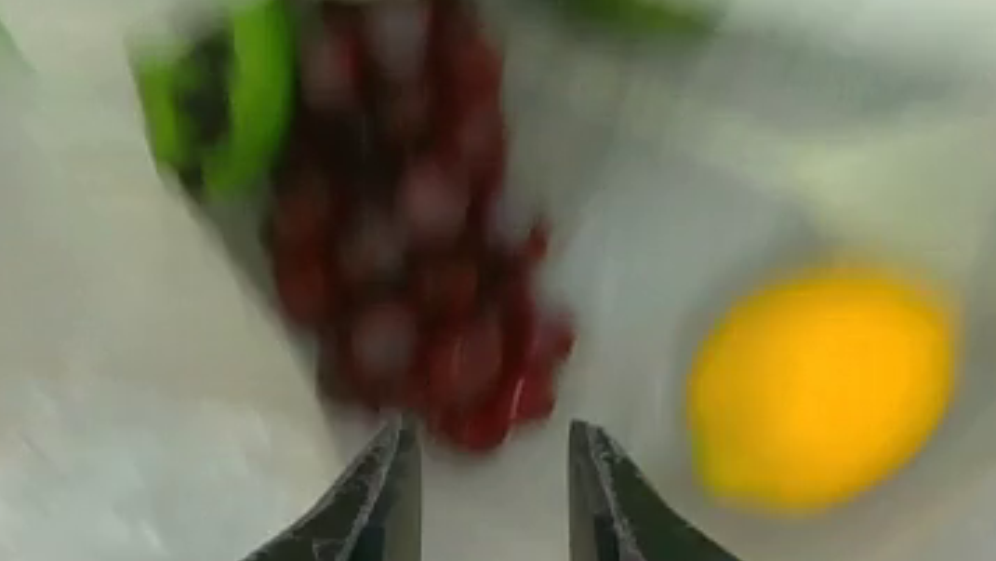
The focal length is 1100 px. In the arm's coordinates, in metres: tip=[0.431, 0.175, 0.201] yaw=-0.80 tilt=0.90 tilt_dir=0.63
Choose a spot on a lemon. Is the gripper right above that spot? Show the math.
Lemon: at (821, 380)
Spot straight below the gripper: (401, 389)
Offset right in the image ≈ 0.114 m
Offset up in the image ≈ 0.001 m
Image right, in the arm's axes = (cos(yaw), sin(yaw)) = (cos(-0.80), sin(-0.80)) = (0.697, -0.717)
Image up, in the arm's axes = (-sin(yaw), cos(yaw)) = (0.717, 0.697)
Move = offset right × image right + offset up × image up = 0.114 × (0.697, -0.717) + 0.001 × (0.717, 0.697) = (0.080, -0.081) m
Target = tip + move = (0.431, 0.175) + (0.080, -0.081) = (0.511, 0.094) m
Distance to move = √(0.080² + (-0.081)²) = 0.114 m
Lined up (within 0.02 m)? 0.114 ≥ 0.02, so no
